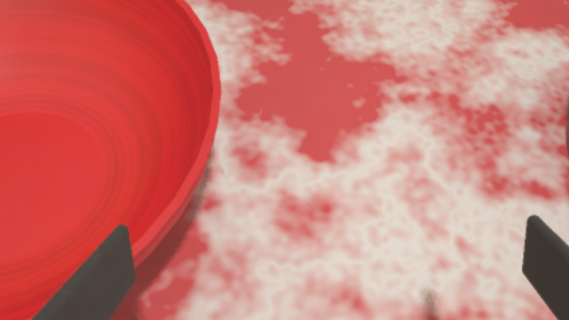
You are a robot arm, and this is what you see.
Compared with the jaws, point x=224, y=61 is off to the left.
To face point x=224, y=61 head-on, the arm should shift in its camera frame up.
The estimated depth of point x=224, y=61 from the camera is 27 cm.
